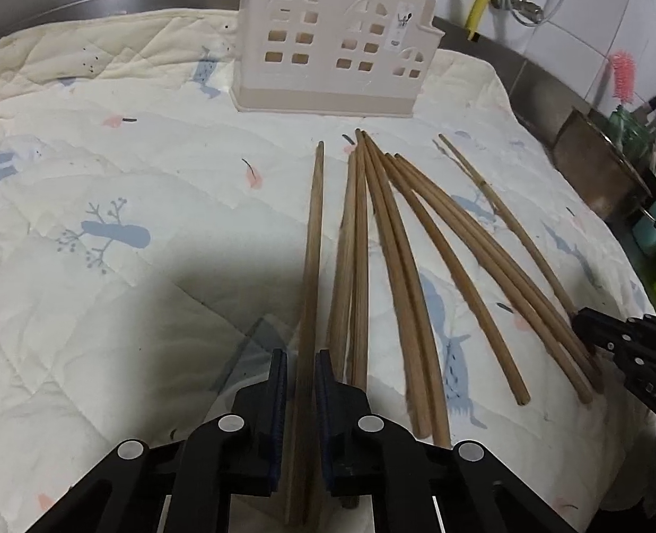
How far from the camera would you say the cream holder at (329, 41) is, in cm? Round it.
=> 23 cm
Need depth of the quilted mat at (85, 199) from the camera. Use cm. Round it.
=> 16 cm
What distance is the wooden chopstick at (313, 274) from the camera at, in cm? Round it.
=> 17 cm
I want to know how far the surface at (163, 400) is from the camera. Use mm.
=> 113 mm
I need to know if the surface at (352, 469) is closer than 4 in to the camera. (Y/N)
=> Y
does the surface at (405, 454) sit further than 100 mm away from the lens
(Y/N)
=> N
